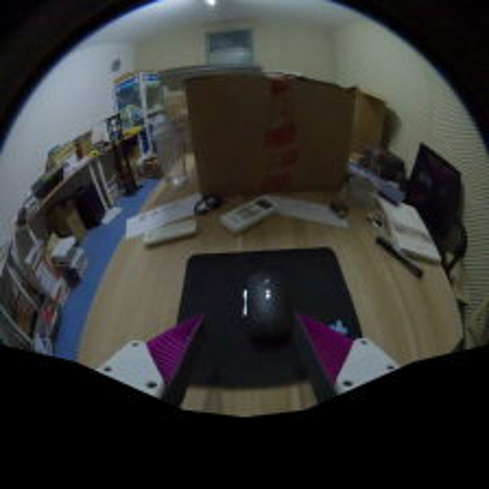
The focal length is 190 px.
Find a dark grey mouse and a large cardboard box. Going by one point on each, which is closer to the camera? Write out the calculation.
Dark grey mouse: at (269, 300), depth ≈ 21.8 cm
Large cardboard box: at (249, 134), depth ≈ 36.7 cm
Compare the depths: 21.8 < 36.7
Answer: dark grey mouse
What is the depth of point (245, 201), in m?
0.461
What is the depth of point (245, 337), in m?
0.223
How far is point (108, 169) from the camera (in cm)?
206.0
